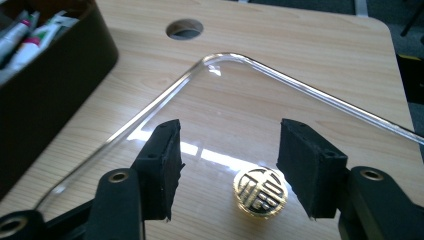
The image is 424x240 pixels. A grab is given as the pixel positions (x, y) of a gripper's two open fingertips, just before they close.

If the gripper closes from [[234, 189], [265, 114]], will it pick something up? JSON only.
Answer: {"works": false, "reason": "finger_hits_object"}

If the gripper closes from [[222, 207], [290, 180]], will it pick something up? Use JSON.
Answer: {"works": true}

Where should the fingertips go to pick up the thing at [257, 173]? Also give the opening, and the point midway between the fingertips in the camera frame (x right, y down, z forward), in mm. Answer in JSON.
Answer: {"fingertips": [[222, 174], [296, 216]], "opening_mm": 59, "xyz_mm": [34, 54, 158]}

